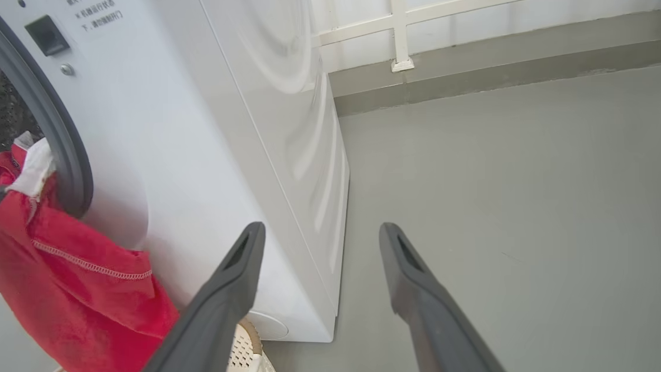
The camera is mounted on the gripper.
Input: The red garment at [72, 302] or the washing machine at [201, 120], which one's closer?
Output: Going with the washing machine.
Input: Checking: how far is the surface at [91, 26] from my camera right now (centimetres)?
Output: It's 13.4 cm away.
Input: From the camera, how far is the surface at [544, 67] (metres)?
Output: The camera is 0.690 m from the surface at [544, 67].
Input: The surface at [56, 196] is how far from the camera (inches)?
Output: It's about 9.3 in away.
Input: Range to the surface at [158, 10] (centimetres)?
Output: Its depth is about 13.2 cm.
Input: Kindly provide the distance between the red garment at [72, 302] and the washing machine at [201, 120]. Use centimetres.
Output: Roughly 21.9 cm.
